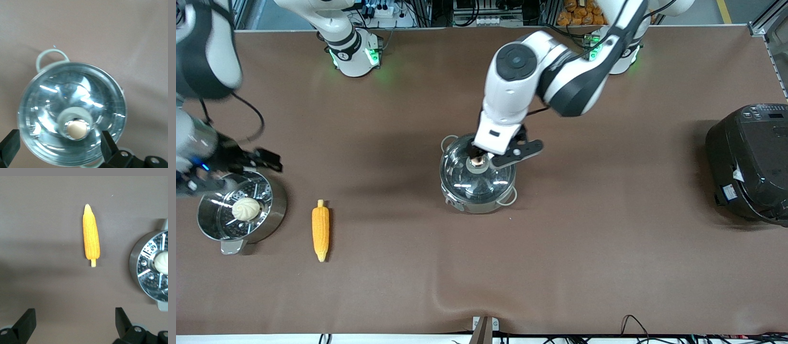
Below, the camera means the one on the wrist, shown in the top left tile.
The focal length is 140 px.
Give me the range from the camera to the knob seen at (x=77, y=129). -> In camera coordinates, the knob seen at (x=77, y=129) has a depth of 23.6cm.
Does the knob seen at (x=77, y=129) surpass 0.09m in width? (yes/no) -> no
